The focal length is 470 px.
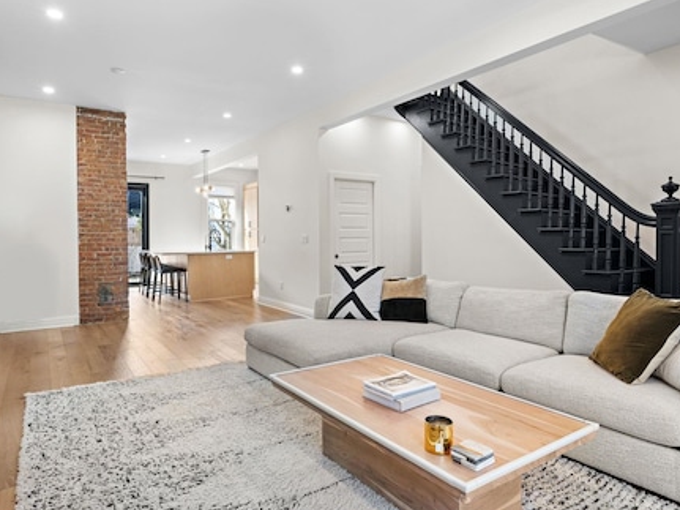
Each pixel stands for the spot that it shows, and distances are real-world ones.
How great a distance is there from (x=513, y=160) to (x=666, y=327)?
8.96ft

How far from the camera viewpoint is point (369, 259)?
6938 millimetres

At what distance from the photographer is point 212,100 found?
574cm

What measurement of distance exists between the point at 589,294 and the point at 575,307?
12 centimetres

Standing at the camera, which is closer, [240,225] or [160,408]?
[160,408]

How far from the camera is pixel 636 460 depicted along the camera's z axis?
203 cm

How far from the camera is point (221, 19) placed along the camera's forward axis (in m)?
3.58

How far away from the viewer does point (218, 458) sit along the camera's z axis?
234 centimetres

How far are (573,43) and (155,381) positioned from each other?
17.3 feet

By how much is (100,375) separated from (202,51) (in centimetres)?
293

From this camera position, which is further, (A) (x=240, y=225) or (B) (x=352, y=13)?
(A) (x=240, y=225)

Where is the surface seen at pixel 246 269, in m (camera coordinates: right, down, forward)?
(-1.66, 0.24, 8.29)

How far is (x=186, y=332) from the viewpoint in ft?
17.3

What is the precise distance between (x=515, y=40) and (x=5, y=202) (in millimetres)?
5627

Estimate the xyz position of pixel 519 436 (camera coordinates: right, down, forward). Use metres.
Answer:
(0.66, 0.66, 1.74)

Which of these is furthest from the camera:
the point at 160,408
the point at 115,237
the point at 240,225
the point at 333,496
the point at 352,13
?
the point at 240,225

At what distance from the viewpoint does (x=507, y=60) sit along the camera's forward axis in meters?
3.72

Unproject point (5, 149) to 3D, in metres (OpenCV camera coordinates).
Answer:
(-3.88, -1.23, 5.35)

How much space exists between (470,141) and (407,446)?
13.1ft

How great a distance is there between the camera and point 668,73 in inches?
172

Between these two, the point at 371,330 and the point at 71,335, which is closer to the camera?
the point at 371,330

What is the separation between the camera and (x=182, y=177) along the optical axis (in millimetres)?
10781

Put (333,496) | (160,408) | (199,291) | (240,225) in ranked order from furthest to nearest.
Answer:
1. (240,225)
2. (199,291)
3. (160,408)
4. (333,496)
